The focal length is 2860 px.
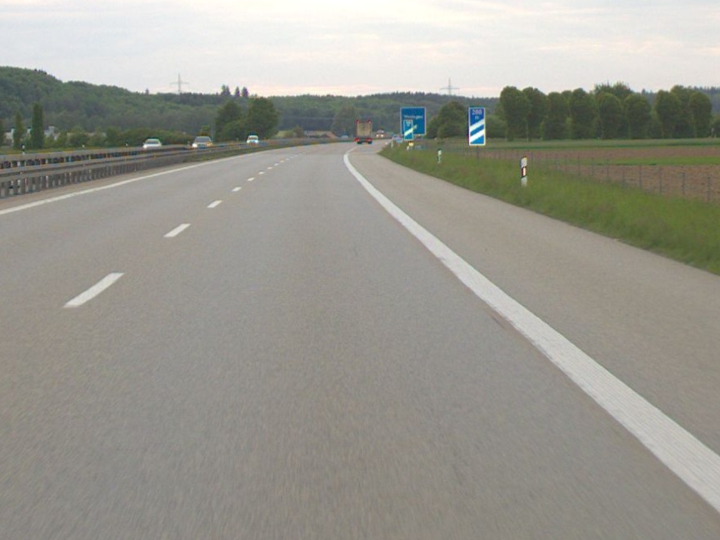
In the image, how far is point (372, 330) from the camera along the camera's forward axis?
22.3 m

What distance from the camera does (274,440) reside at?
46.8 ft

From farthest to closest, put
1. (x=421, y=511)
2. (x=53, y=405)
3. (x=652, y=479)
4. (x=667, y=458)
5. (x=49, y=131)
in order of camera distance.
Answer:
(x=49, y=131), (x=53, y=405), (x=667, y=458), (x=652, y=479), (x=421, y=511)

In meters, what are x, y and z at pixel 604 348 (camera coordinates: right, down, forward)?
(1.76, 0.56, 20.61)

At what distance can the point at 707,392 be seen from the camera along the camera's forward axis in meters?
17.1

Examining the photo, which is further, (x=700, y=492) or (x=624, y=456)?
(x=624, y=456)

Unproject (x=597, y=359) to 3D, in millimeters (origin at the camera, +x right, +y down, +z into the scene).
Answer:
(1613, 603, 19392)

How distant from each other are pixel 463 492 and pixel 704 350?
8.59 m

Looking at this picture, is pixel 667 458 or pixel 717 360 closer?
pixel 667 458

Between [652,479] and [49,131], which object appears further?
[49,131]

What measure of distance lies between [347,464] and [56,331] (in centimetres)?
878

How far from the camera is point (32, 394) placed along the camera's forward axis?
54.7 ft

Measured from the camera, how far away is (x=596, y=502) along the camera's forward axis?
12.0 meters

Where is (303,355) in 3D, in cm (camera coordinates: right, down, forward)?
(-39, 59, 1979)

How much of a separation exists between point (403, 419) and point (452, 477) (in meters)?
2.50

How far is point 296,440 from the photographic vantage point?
14.3 m

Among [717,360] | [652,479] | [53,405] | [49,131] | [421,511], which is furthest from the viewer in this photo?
[49,131]

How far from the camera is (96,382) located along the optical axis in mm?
17418

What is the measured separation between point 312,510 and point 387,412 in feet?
12.9

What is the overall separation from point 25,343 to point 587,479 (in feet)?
28.0

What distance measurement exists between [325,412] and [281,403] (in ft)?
2.30

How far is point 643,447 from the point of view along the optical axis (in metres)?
14.1

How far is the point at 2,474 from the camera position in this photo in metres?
12.8
